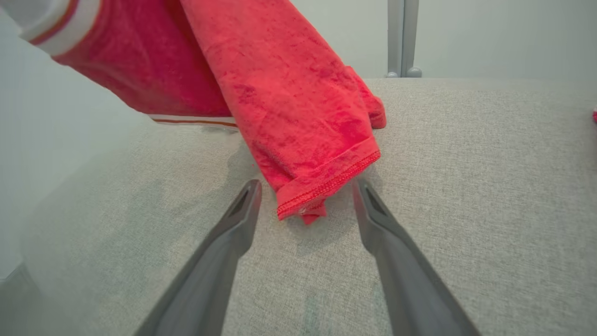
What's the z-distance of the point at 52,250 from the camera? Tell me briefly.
Roughly 11.8 inches.
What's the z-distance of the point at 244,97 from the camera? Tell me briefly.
Roughly 6.3 inches.
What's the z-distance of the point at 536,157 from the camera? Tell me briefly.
Roughly 7.6 inches.
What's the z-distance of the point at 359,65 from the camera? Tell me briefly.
Roughly 26.0 inches.
